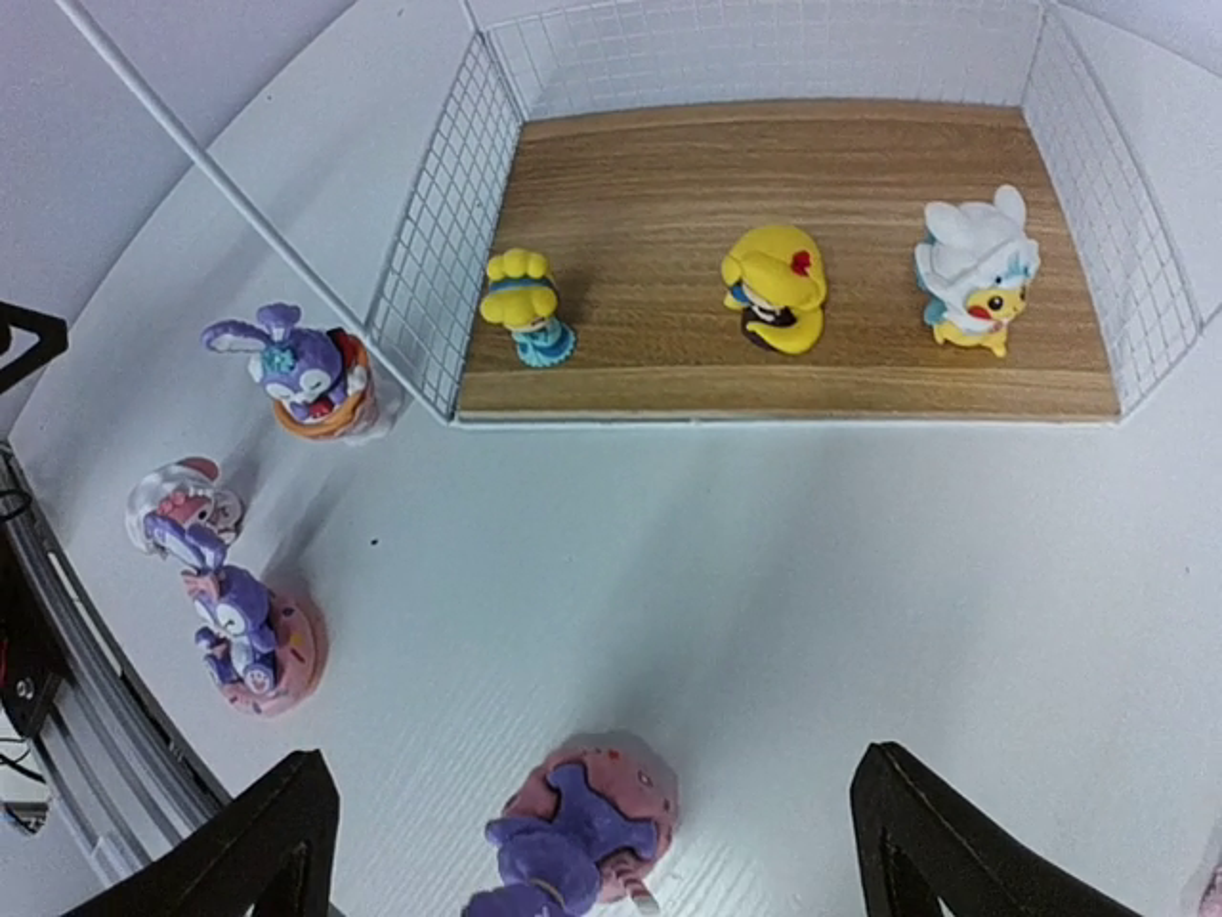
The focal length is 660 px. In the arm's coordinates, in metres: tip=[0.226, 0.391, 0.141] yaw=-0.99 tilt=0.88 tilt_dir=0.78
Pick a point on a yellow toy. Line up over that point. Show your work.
Yellow toy: at (520, 300)
Where the gripper would land: (690, 747)
Gap right in the picture: about -0.047 m
Gap up in the picture: about 0.161 m
Picture right, in the arm's axes = (cos(yaw), sin(yaw)) = (cos(-0.99), sin(-0.99)) = (0.549, -0.836)
Picture up, in the arm's axes = (-sin(yaw), cos(yaw)) = (0.836, 0.549)
Move = gap right * picture right + gap up * picture up = -0.047 * (0.549, -0.836) + 0.161 * (0.836, 0.549) = (0.109, 0.128) m
Target = tip + move = (0.226, 0.391) + (0.109, 0.128) = (0.335, 0.519) m
Length of the move = sqrt(0.109^2 + 0.128^2) = 0.168 m
Lined up already (within 0.02 m)? 0.168 >= 0.02, so no
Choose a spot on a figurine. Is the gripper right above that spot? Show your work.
Figurine: at (978, 258)
Where the gripper would land: (690, 747)
Gap right in the picture: about 0.118 m
Gap up in the picture: about 0.145 m
Picture right, in the arm's axes = (cos(yaw), sin(yaw)) = (cos(-0.99), sin(-0.99)) = (0.549, -0.836)
Picture up, in the arm's axes = (-sin(yaw), cos(yaw)) = (0.836, 0.549)
Move = gap right * picture right + gap up * picture up = 0.118 * (0.549, -0.836) + 0.145 * (0.836, 0.549) = (0.186, -0.019) m
Target = tip + move = (0.226, 0.391) + (0.186, -0.019) = (0.412, 0.372) m
Length of the move = sqrt(0.186^2 + (-0.019)^2) = 0.187 m
Lined up (within 0.02 m)? 0.187 >= 0.02, so no
